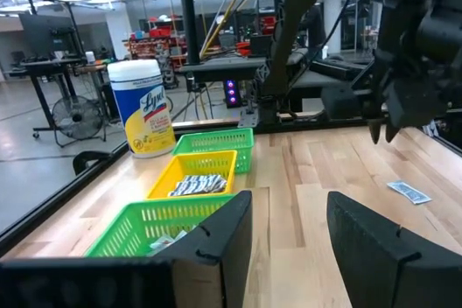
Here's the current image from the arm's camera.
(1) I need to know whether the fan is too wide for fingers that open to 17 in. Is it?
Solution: yep
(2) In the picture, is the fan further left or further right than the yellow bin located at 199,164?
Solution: left
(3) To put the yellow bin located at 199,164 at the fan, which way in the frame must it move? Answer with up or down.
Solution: up
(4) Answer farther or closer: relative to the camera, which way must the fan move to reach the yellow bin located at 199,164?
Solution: closer
